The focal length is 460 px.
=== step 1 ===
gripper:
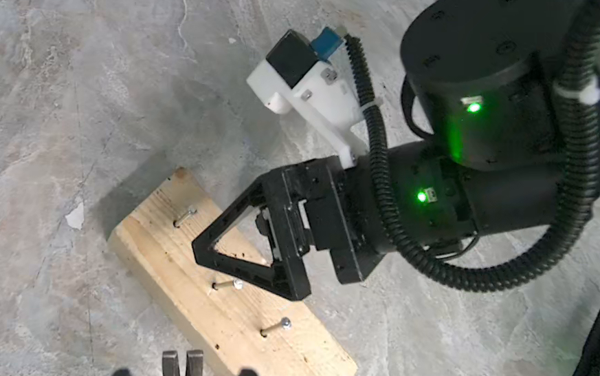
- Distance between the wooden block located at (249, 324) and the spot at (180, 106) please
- Roughly 19.7 cm.
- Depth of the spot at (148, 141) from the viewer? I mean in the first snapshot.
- The depth is 40.7 cm.
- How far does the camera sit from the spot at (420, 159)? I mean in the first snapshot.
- That's 27.8 cm.
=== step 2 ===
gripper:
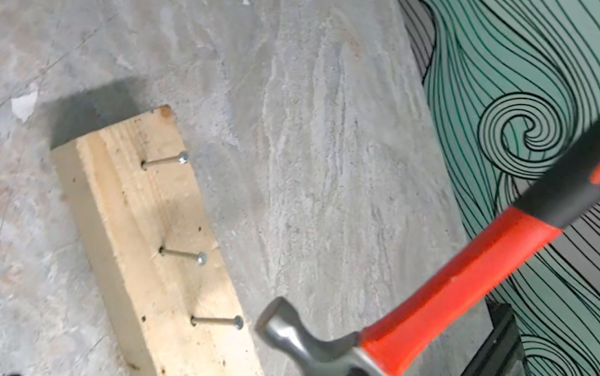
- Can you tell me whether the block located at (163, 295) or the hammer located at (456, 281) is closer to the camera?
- The hammer is in front.
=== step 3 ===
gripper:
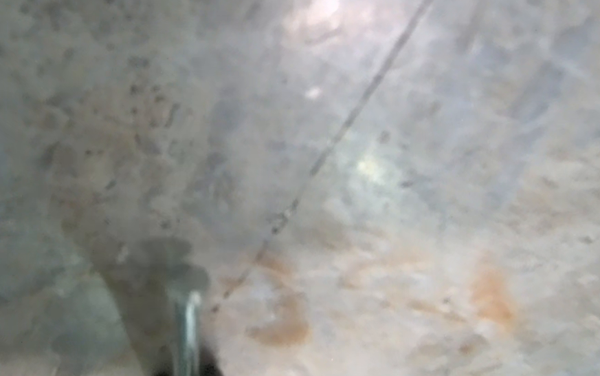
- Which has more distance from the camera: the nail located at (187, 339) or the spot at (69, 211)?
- The nail located at (187, 339), it's more distant.
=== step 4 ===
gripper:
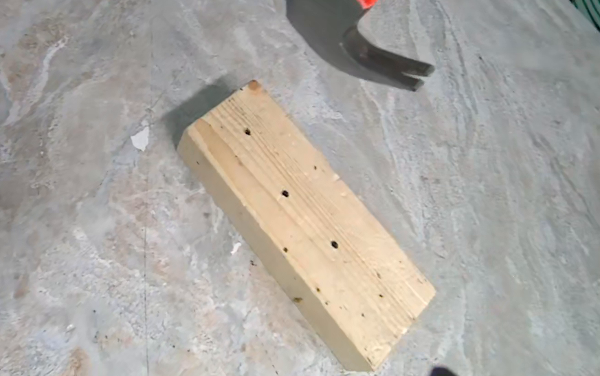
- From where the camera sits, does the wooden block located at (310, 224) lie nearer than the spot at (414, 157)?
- yes
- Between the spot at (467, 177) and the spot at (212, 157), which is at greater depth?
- the spot at (467, 177)
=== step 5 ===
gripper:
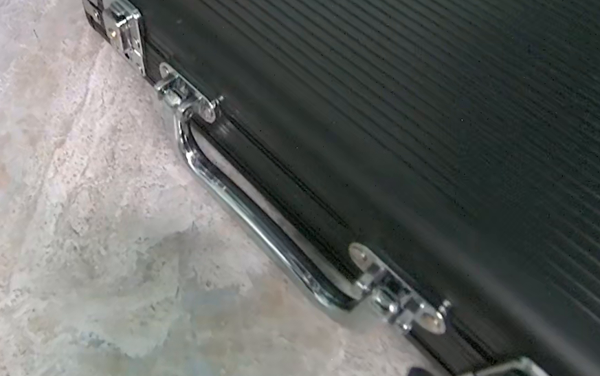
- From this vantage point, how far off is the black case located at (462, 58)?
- Estimated at 19.2 cm.
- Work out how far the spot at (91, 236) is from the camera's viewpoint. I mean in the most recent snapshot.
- 19.8 cm or so.
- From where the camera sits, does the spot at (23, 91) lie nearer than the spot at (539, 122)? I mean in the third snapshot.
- yes
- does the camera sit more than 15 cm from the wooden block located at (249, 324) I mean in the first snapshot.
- yes
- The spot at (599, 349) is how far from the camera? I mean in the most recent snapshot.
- Roughly 15.4 cm from the viewpoint.
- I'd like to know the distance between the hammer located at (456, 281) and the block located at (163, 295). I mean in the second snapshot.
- Just about 16.3 cm.
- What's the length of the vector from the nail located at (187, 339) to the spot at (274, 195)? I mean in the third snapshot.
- It comes to 3.5 cm.
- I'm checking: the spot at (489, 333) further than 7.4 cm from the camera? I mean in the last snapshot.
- yes
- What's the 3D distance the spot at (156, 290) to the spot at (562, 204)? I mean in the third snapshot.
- About 6.7 cm, straight-line.
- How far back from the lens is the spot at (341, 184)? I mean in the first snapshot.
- About 28.4 cm from the camera.
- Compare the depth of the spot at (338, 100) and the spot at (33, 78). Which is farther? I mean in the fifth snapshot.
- The more distant is the spot at (33, 78).
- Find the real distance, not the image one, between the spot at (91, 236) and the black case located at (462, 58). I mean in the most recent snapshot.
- They're about 16.8 cm apart.
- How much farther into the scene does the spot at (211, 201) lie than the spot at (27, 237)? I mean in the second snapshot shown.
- 11.8 cm behind.
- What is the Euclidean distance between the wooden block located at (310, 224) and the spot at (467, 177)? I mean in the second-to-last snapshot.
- 19.7 cm or so.
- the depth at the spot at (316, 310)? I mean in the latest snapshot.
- It's about 20.2 cm away.
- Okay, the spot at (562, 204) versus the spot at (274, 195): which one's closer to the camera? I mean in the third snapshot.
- Pretty sure it's the spot at (274, 195).
